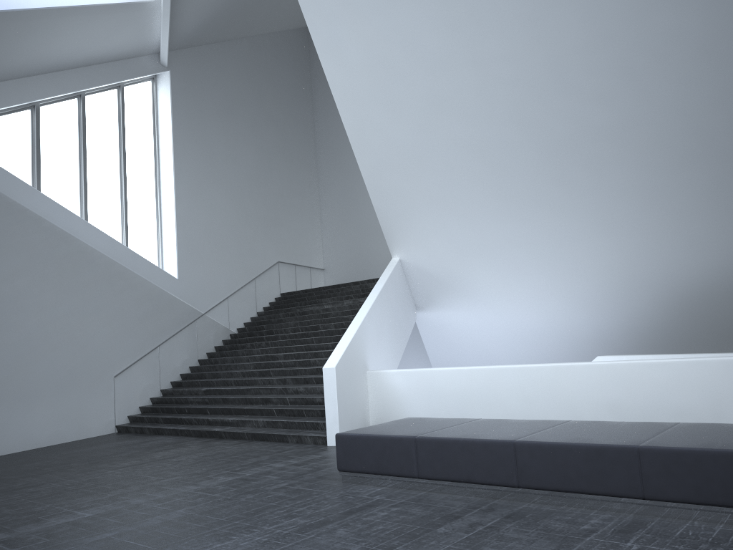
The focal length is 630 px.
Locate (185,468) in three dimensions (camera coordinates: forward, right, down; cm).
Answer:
(917, -262, 279)

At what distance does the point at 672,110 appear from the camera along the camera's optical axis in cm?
903

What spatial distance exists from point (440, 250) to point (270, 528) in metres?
9.93

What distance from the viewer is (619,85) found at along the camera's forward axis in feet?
30.0

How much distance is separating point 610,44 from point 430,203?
18.1 ft

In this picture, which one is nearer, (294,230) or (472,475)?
(472,475)

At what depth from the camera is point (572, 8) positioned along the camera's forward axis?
8.61 m

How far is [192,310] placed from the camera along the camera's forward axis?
57.4 feet

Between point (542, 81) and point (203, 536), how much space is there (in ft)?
25.9

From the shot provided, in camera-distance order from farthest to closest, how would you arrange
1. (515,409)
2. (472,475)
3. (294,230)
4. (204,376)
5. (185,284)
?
1. (294,230)
2. (185,284)
3. (204,376)
4. (515,409)
5. (472,475)

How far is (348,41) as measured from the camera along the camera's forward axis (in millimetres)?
11209

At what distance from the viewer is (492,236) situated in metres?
13.4

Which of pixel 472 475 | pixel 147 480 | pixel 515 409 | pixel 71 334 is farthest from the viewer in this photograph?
pixel 71 334

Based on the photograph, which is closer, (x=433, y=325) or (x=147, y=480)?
(x=147, y=480)

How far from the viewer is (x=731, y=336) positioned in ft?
39.5

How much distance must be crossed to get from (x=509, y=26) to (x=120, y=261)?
34.5 ft

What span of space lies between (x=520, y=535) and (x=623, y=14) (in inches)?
266

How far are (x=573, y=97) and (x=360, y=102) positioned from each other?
13.8ft

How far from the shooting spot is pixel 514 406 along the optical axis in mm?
10152

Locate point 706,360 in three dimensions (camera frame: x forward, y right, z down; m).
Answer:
(8.41, 4.50, 1.13)

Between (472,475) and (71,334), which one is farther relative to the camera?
(71,334)

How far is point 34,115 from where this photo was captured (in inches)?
555

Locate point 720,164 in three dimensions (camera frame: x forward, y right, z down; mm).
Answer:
(9302, 5187, -1621)
